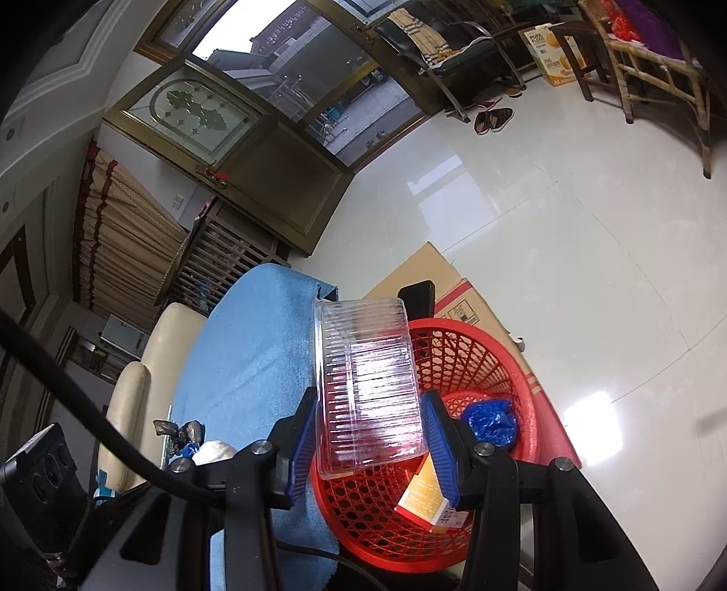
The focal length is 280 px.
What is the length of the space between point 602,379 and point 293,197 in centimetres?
216.1

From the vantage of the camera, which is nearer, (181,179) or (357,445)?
(357,445)

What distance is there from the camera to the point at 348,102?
6.516ft

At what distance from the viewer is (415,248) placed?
1.264 metres

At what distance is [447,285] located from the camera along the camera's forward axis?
17.12 inches

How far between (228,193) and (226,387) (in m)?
1.657

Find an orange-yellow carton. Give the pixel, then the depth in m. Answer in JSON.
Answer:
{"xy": [427, 496], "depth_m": 0.191}

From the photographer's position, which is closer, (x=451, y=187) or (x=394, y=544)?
(x=394, y=544)

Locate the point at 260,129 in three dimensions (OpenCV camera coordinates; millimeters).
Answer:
(-829, -1485, 1686)

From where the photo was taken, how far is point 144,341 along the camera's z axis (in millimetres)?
3526

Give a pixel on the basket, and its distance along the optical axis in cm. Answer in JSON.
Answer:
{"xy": [523, 378], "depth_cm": 17.7}

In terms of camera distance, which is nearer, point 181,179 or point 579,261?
point 579,261

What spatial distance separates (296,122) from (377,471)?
262.4 cm

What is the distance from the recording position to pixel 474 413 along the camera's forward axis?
25.3 centimetres

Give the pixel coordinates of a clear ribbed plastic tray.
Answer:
(368, 387)

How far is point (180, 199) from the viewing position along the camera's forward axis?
7.411 ft

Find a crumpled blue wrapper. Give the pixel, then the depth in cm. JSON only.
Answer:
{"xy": [491, 423], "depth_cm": 23.1}

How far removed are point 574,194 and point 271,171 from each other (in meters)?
1.940

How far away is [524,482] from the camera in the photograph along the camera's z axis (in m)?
0.064

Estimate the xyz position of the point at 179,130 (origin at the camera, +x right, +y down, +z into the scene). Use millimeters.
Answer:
(-1326, -1339, 1289)

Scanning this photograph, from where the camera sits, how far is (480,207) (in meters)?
1.081
